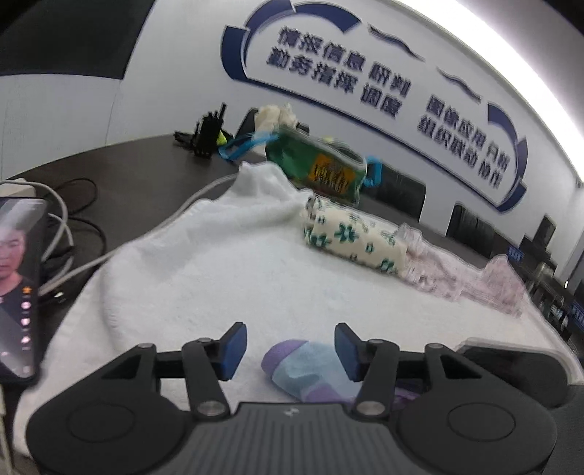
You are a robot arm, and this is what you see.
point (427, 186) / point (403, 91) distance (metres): 1.06
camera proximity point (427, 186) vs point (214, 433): point (214, 433)
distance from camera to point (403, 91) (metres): 2.13
